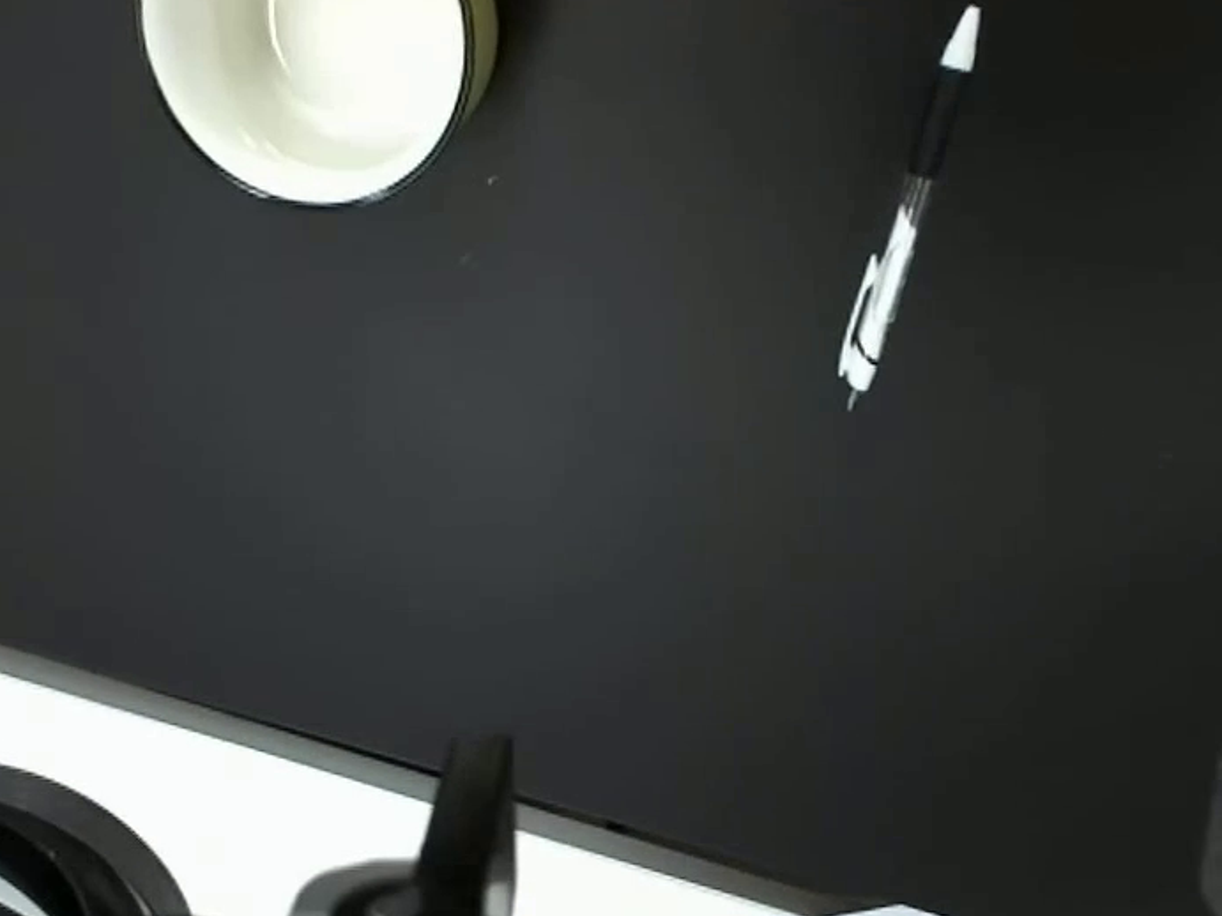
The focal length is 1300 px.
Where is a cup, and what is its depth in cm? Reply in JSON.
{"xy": [329, 87], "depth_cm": 39.4}
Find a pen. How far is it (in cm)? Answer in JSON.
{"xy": [883, 289], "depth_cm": 47.0}
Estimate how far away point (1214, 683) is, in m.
0.547
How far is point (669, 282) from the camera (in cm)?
47.7
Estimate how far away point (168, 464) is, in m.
0.523
